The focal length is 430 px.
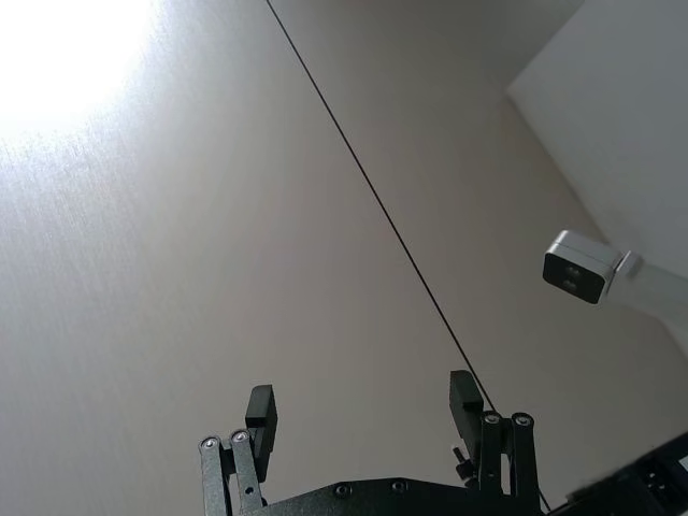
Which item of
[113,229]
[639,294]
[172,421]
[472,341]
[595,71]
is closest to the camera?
[639,294]

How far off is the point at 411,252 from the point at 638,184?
1.242 ft

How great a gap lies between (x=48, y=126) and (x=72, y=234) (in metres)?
0.131

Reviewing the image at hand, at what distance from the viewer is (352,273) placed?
50.7 cm

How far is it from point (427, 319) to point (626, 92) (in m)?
0.446

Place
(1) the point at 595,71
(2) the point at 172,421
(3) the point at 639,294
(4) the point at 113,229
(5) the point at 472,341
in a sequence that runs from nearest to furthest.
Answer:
(3) the point at 639,294
(2) the point at 172,421
(4) the point at 113,229
(5) the point at 472,341
(1) the point at 595,71

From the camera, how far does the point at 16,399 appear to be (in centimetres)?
34.8

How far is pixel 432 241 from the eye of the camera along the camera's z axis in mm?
571

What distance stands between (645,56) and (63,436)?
0.803 m

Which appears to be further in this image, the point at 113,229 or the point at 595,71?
the point at 595,71

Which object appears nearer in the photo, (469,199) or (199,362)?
(199,362)

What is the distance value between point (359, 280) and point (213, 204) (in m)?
0.189

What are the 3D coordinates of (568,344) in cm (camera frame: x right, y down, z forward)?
(31.3, 13.1, 59.2)

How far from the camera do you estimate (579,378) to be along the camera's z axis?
575 mm

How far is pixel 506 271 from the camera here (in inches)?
23.76

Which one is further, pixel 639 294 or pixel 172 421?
pixel 172 421

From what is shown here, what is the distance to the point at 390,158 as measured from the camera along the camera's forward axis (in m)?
0.603

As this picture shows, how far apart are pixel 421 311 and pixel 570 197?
0.398m

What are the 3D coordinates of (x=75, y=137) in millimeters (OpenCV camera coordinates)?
(-290, -123, 451)

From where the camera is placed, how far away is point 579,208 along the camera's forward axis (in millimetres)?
728

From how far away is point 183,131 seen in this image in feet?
1.639

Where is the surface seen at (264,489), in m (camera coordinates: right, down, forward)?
(-0.073, 0.216, 0.382)

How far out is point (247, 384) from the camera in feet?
1.357
